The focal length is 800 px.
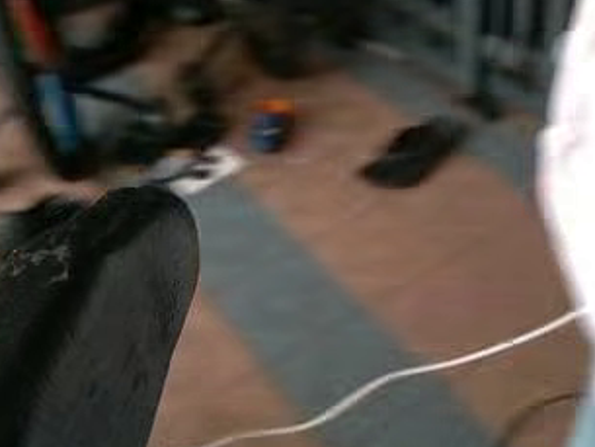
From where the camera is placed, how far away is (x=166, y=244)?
9.4 centimetres

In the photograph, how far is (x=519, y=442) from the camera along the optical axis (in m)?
1.018

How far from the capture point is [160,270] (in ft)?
0.299

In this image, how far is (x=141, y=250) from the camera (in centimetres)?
8.5

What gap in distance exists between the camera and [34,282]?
0.074 meters

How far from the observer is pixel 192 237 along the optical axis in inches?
4.19

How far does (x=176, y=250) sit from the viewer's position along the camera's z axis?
9.8 centimetres

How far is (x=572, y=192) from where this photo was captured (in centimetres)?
43.3

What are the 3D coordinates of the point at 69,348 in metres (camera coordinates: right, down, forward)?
(-0.018, 0.010, 0.069)

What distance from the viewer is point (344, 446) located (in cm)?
105.0

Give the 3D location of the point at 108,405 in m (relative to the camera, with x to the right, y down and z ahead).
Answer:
(-0.017, 0.017, 0.077)
